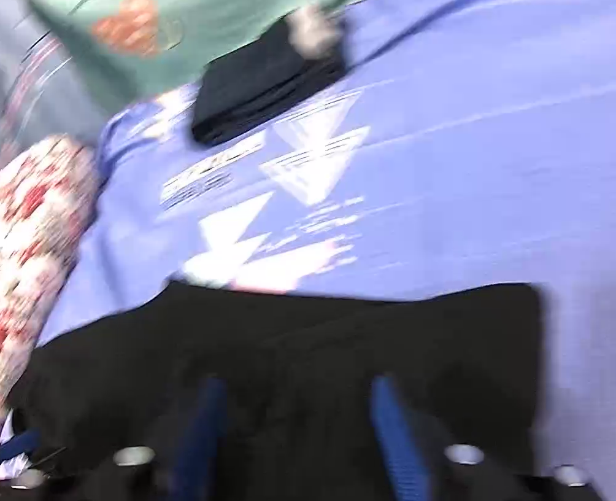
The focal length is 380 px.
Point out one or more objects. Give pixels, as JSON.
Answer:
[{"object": "pants", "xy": [306, 489]}]

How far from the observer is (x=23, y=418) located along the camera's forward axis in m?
0.345

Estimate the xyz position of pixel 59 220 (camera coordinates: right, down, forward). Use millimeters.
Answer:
(-451, -65, 581)

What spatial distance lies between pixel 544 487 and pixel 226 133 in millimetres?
474

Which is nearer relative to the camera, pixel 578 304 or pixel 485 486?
pixel 485 486

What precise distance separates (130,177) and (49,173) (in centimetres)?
18.6

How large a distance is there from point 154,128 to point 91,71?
0.218m

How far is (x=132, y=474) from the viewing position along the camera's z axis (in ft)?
0.203

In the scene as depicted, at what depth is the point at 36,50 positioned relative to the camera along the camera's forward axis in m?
0.497

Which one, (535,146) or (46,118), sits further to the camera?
(46,118)

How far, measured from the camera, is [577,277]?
171 millimetres

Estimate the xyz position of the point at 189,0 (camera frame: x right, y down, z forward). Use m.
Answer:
(-0.186, -0.410, 0.492)

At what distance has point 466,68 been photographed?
0.307 metres

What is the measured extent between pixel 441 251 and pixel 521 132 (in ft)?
0.395

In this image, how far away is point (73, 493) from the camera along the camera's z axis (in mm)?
57

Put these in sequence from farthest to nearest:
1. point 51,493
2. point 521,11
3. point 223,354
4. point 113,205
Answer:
point 113,205 → point 521,11 → point 223,354 → point 51,493

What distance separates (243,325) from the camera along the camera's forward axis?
0.269 m

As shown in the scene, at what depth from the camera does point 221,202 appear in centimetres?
40.3
